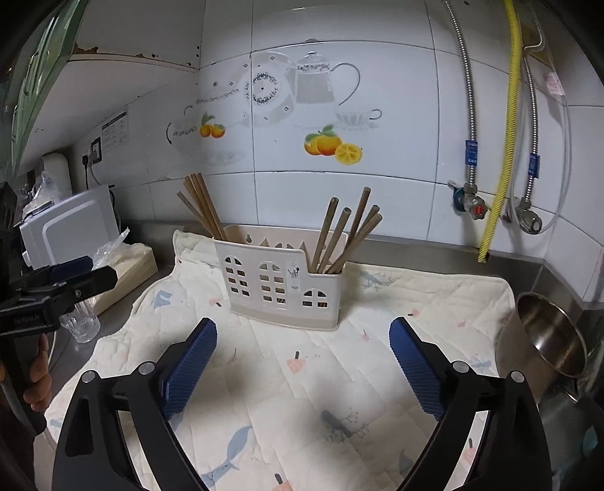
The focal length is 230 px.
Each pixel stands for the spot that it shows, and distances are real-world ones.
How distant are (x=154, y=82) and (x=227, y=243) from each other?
0.454m

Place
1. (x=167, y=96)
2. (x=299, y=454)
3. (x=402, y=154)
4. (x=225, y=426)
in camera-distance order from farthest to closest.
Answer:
1. (x=167, y=96)
2. (x=402, y=154)
3. (x=225, y=426)
4. (x=299, y=454)

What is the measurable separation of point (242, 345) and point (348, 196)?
0.302 meters

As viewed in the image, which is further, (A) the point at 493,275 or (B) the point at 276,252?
(A) the point at 493,275

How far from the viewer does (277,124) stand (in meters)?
0.364

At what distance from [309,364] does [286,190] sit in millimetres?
298

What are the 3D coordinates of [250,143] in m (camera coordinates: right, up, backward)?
(-0.094, 0.212, -0.392)

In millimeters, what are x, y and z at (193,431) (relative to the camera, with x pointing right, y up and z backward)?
(-127, -205, -193)

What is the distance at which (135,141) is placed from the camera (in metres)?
0.448

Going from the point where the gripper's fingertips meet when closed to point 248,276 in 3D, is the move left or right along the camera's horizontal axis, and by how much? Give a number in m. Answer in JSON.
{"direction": "left", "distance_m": 0.080}

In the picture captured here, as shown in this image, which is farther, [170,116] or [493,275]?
[170,116]

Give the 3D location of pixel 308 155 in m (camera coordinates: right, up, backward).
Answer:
(0.013, 0.176, -0.376)

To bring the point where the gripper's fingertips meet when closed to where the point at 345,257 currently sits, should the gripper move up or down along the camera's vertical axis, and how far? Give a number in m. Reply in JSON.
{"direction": "up", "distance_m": 0.036}

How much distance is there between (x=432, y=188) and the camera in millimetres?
341

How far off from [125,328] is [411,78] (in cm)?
66.9

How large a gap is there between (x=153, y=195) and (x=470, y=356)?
2.518 feet

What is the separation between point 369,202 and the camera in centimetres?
38.5

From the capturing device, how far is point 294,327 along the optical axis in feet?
1.180

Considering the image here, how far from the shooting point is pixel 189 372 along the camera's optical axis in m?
0.080

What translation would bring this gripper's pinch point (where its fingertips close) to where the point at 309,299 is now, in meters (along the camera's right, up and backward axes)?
(0.011, -0.025, -0.201)

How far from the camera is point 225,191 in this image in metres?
0.452

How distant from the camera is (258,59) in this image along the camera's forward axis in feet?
1.006

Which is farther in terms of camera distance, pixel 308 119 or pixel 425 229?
pixel 425 229

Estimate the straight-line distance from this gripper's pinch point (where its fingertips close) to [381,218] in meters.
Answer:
0.129

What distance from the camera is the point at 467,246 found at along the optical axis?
361 millimetres

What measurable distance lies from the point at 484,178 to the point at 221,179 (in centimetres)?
50.8

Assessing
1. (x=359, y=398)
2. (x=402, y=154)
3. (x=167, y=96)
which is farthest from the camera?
(x=167, y=96)
